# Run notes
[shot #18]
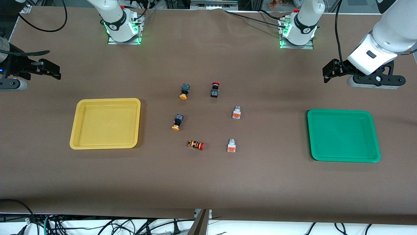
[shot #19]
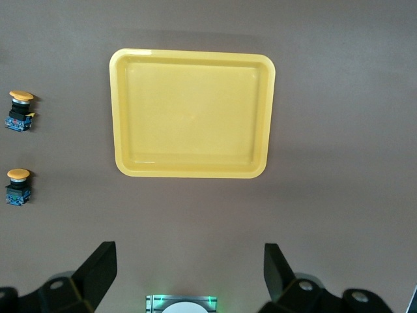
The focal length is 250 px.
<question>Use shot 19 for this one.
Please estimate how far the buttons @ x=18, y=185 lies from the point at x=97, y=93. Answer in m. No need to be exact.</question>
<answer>About 0.27 metres apart.</answer>
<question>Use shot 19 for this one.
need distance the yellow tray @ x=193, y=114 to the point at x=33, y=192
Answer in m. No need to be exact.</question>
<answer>That's roughly 0.42 metres.</answer>
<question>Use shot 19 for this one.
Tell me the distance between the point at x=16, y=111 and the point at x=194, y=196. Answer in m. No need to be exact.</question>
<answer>The distance is about 0.41 metres.</answer>
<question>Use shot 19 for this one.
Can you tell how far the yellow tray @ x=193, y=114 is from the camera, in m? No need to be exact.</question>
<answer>0.55 metres or so.</answer>
